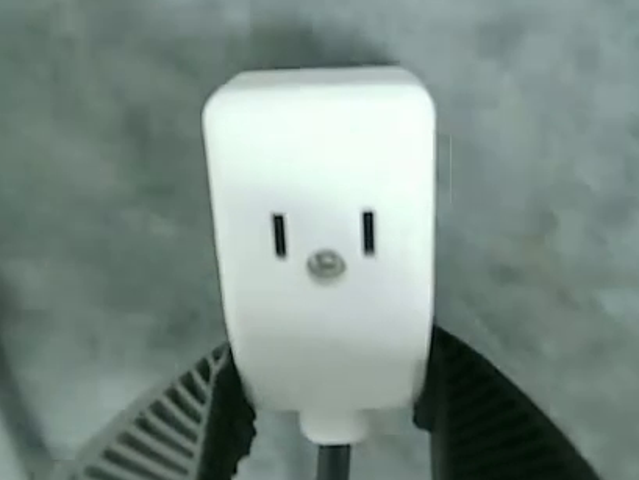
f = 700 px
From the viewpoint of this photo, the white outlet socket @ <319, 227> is 95 mm away.
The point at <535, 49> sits 103 mm from the camera.
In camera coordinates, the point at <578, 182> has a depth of 110 mm.
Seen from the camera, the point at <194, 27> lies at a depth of 105 mm.
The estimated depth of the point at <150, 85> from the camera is 109 mm.
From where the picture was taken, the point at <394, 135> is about 90 mm away.
